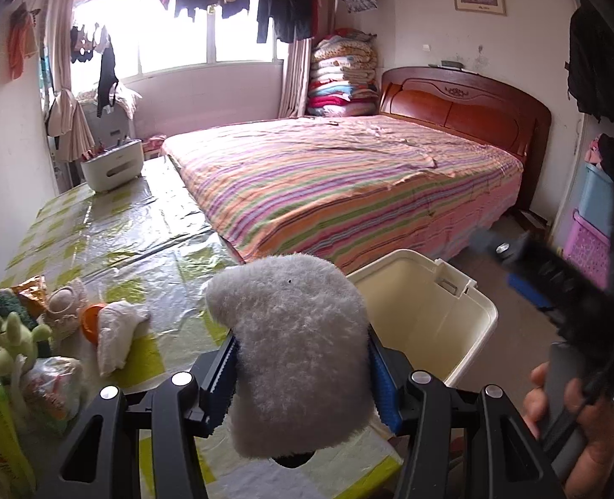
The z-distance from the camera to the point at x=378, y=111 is 95 in.
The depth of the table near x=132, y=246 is 14 in.
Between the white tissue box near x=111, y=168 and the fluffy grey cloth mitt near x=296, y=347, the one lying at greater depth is the white tissue box.
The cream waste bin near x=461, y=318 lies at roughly 11 in from the camera.
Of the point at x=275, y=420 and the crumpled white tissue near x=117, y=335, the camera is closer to the point at x=275, y=420.
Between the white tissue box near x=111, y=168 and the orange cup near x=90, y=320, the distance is 23 in.
